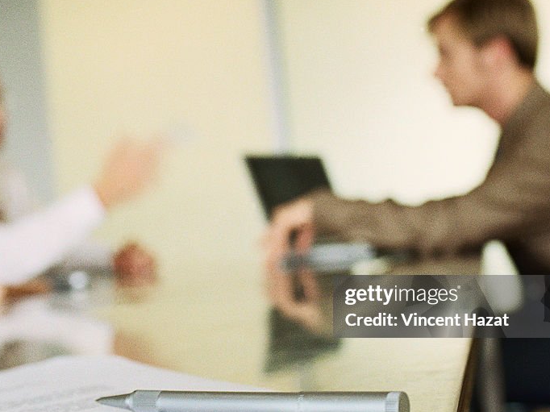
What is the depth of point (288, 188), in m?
1.734
